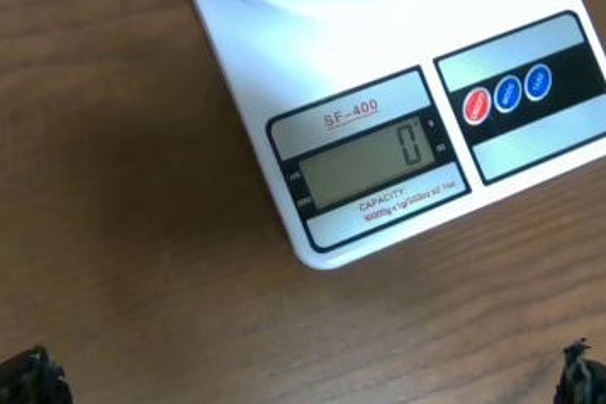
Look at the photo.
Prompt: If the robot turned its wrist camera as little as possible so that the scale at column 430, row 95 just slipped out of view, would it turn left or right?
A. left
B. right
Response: A

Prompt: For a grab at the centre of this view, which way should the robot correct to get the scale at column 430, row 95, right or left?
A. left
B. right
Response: B

